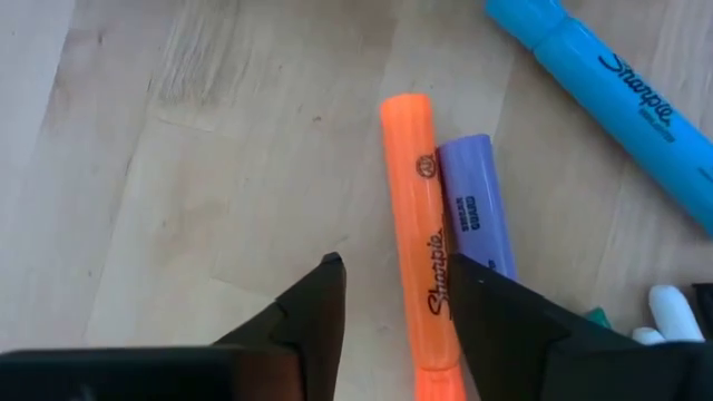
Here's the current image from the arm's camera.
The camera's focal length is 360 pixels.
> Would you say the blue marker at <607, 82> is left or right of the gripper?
Right
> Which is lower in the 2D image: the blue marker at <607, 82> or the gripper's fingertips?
The gripper's fingertips
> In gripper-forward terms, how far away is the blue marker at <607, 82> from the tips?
~2.4 centimetres
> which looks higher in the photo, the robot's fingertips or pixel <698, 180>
Pixel <698, 180>
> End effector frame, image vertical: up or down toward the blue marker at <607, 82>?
Up
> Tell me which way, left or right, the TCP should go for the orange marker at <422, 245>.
Right
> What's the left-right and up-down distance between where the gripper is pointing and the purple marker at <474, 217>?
2.6 centimetres to the right and 1.2 centimetres up
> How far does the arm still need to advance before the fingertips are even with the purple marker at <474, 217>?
~1.0 centimetres
